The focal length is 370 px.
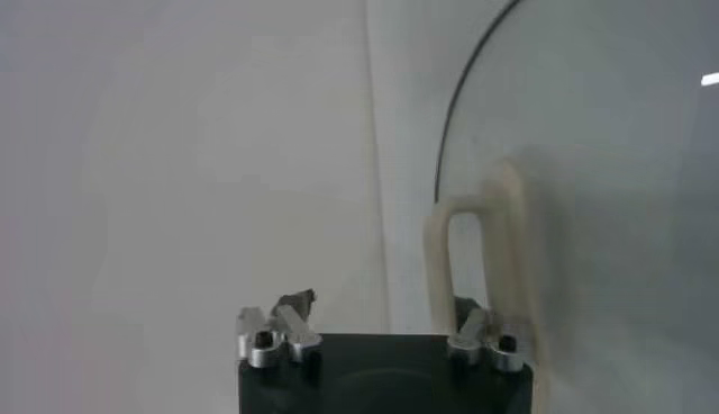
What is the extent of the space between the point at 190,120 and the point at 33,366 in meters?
0.38

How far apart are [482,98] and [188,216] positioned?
401 mm

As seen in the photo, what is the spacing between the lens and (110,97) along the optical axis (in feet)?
1.49

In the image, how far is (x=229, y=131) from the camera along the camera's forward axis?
0.48 meters

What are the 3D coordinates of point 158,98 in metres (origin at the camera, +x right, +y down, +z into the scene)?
(-0.256, -0.139, 0.464)

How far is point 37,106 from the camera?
17.39 inches

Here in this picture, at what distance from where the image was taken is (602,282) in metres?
0.17

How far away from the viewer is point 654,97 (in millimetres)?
135

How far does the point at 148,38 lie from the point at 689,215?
542mm

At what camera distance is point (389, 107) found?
0.42m

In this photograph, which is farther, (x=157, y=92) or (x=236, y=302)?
(x=236, y=302)

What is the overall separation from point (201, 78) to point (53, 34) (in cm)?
17.1

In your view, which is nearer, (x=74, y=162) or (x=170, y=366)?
(x=74, y=162)

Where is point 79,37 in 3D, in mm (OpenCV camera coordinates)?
(-340, -205, 440)

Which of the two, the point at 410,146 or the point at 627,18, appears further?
the point at 410,146

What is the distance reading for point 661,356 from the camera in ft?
0.48

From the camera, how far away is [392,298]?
51.8 centimetres
